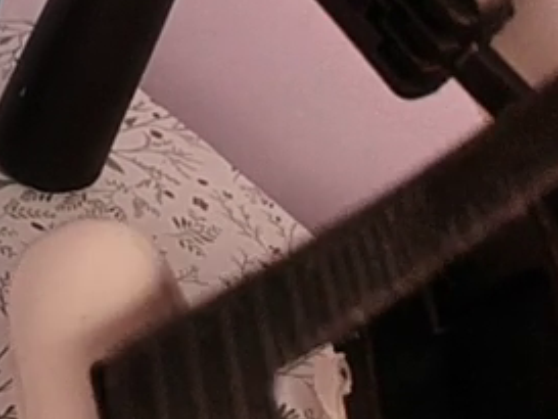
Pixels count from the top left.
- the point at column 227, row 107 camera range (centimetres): 76.4
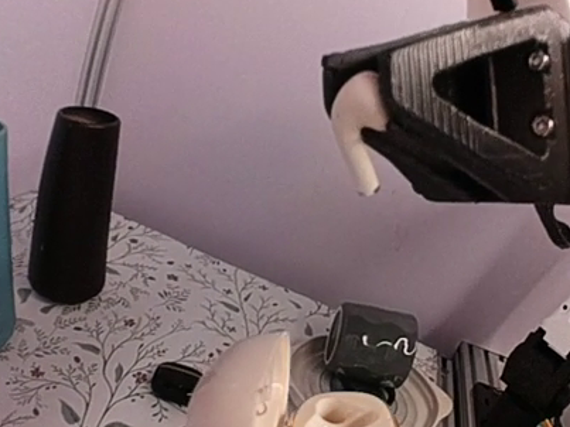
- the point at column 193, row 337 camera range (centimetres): 54.6
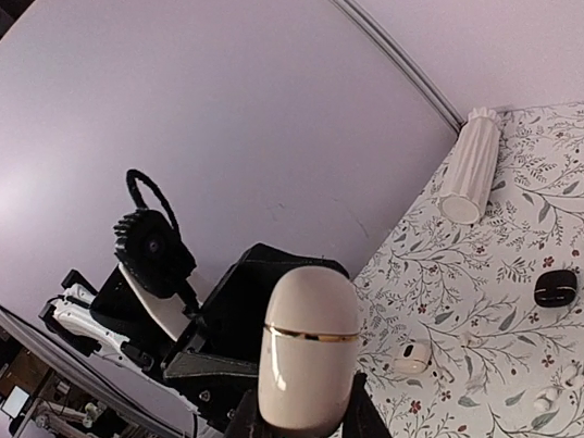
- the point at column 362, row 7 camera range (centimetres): 73.6
